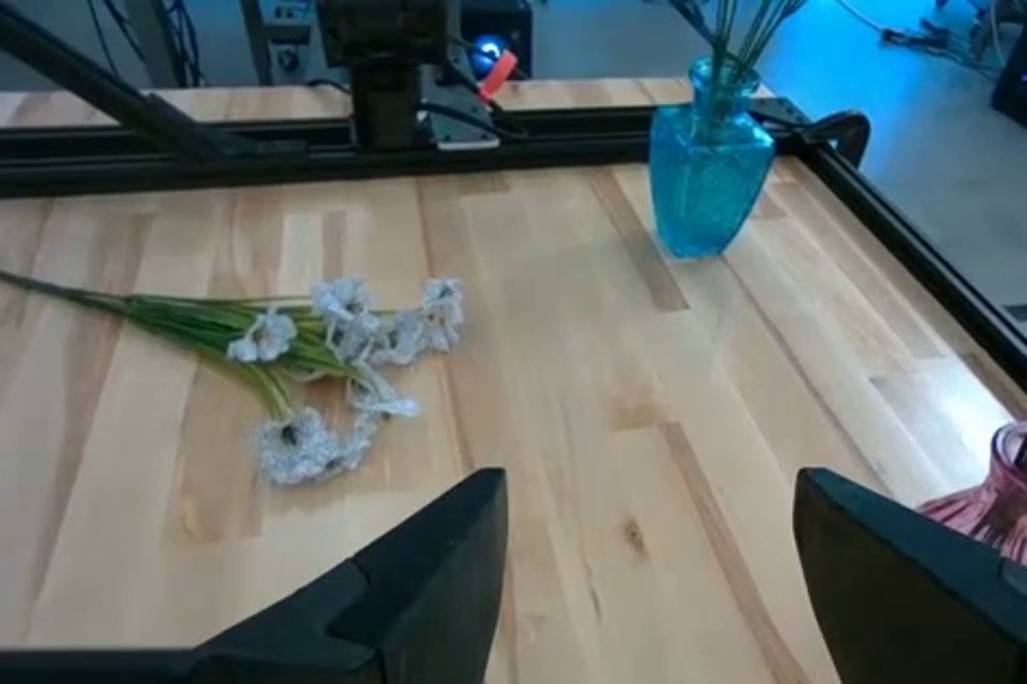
Question: Set the gripper width for the teal vase at (708, 144): how wide is it? Measure in m.
Answer: 0.084 meters.

Question: Please tell me how long the teal vase at (708, 144) is. Measure in m.
Answer: 0.130 meters.

